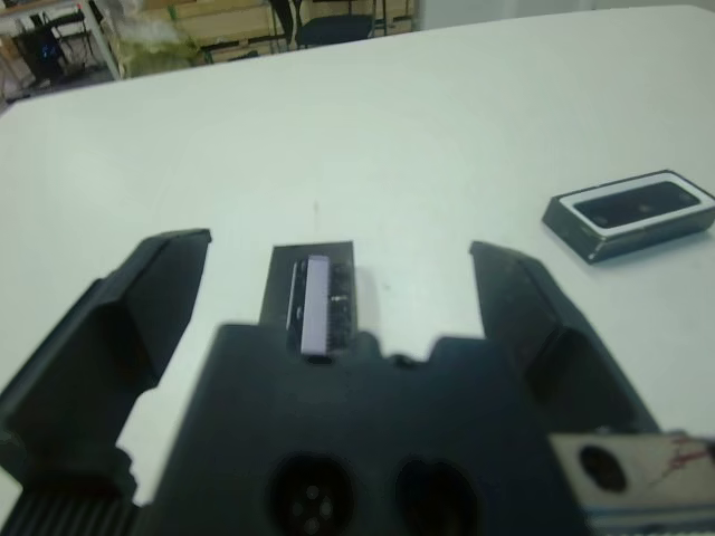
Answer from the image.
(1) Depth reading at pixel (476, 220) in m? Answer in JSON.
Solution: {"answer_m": 0.25}
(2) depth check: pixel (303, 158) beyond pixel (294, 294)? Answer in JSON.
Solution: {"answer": true}
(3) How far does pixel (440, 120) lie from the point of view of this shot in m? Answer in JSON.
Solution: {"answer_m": 0.37}
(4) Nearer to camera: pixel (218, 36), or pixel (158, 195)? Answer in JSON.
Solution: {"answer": "pixel (158, 195)"}
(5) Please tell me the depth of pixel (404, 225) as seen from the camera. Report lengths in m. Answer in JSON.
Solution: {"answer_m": 0.25}
